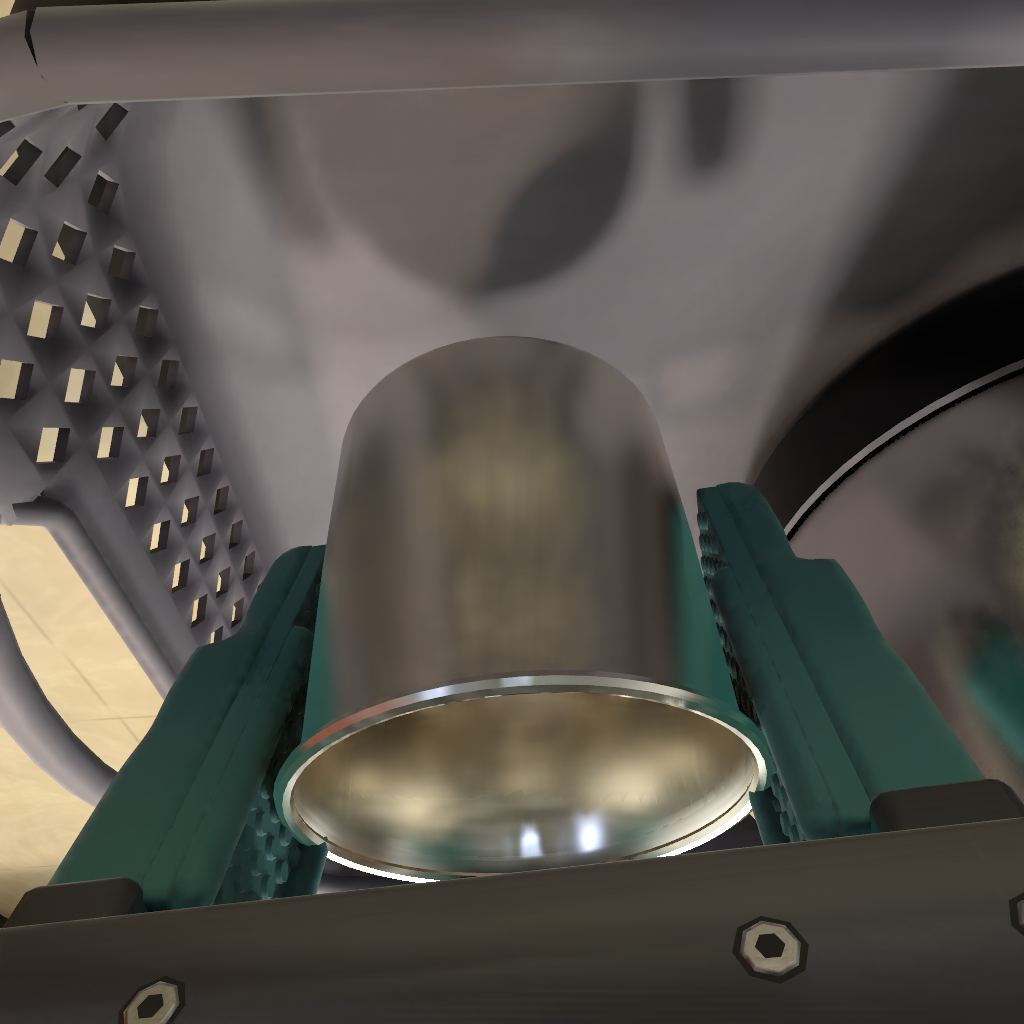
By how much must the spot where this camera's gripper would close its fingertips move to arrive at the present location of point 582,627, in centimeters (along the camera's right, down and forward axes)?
(0.6, 0.0, -5.8)

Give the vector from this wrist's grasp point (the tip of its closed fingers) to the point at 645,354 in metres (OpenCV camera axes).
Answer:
(0.028, -0.049, 0.039)

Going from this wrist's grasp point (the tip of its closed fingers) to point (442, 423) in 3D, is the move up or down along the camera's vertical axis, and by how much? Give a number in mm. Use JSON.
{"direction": "up", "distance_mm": 25}

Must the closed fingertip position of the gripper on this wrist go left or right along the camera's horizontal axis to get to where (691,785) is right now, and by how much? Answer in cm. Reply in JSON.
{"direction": "right", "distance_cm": 2.5}

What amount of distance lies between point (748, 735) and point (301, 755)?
0.05 m

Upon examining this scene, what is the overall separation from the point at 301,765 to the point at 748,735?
5.2cm

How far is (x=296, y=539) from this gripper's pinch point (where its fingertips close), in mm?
103

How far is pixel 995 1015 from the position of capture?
49mm

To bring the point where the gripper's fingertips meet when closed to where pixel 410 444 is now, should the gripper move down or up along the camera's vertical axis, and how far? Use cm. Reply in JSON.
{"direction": "up", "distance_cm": 2.2}

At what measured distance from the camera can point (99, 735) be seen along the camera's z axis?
131.8 cm

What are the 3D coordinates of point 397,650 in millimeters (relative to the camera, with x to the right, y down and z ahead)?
(-13, 16, 96)

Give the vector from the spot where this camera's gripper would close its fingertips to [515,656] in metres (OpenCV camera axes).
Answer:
(-0.002, 0.003, -0.062)

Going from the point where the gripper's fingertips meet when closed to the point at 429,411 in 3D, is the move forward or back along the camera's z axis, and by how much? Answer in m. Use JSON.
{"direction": "back", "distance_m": 0.031}

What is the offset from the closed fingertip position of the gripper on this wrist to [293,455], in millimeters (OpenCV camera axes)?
(-57, -27, 58)

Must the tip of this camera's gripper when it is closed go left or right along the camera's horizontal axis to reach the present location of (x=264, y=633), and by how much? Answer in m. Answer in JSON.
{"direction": "left", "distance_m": 0.038}

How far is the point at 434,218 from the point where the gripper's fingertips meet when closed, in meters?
0.07

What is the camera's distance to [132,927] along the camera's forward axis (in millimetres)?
66

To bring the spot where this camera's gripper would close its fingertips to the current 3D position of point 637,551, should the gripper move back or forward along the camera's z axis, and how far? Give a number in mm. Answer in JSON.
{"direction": "back", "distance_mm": 46}

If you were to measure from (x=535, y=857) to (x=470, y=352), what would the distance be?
0.265 feet

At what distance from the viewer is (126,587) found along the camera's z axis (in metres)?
0.16
